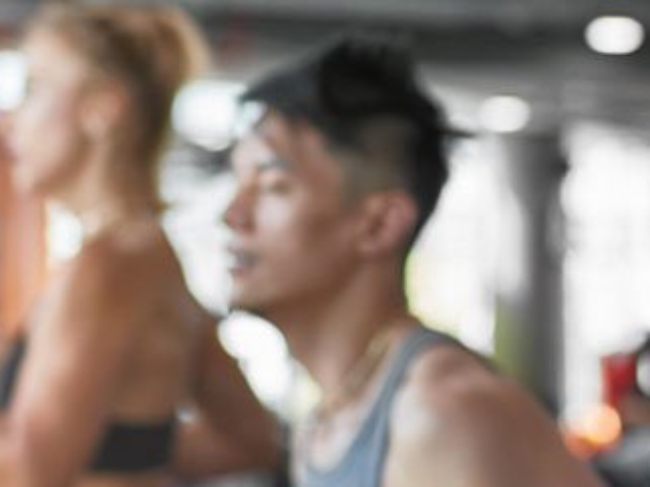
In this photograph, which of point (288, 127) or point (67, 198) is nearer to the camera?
point (288, 127)

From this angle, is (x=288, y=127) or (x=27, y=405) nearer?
(x=288, y=127)

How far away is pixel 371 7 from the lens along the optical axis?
1121cm

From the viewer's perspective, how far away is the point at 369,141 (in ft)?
7.10

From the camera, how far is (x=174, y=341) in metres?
2.96

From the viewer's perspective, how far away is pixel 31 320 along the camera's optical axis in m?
2.93

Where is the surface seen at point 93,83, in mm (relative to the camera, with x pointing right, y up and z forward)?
(-319, 222, 3071)

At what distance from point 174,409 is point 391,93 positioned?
2.88ft

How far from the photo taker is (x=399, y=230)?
2.13 metres

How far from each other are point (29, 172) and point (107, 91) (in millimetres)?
168

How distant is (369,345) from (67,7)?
1237 millimetres

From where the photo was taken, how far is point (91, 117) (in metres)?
3.08

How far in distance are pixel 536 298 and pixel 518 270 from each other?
257 mm

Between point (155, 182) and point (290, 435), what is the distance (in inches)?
293

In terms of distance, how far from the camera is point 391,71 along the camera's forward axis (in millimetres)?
2220

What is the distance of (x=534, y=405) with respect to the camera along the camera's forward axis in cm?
189

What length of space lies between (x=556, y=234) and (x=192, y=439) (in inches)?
517

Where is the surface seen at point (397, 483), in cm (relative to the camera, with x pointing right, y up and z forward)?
(6, -20, 183)

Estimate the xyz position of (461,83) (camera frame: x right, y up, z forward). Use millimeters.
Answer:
(831, 973, 13198)

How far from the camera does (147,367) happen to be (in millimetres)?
2904
